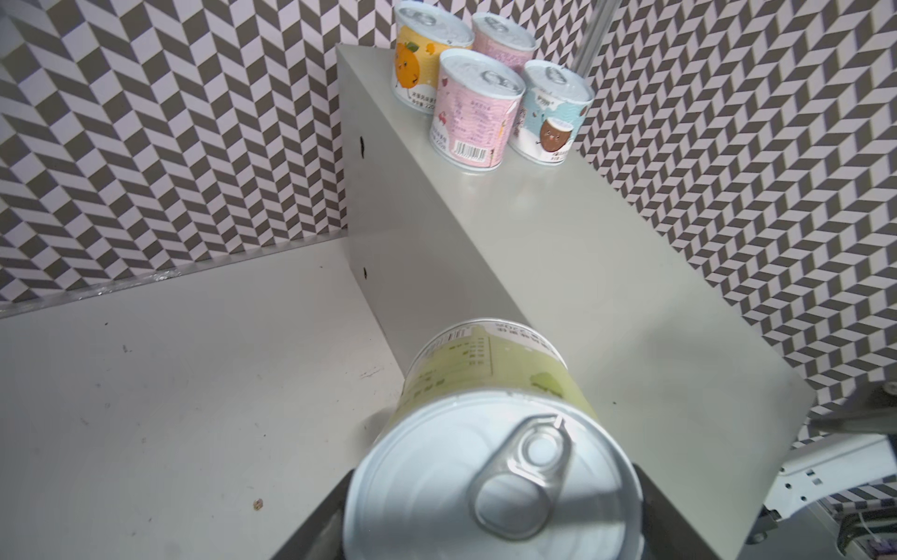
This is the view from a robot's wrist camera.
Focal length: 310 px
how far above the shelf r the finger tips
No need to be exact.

6 cm

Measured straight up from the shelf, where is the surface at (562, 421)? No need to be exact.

10 cm

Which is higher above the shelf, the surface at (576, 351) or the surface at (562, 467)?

the surface at (562, 467)

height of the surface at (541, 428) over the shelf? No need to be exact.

10 cm

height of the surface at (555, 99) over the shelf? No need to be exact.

6 cm

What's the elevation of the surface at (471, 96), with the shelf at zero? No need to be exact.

6 cm

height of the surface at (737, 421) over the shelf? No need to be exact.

0 cm

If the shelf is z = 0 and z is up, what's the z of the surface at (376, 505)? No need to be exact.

7 cm

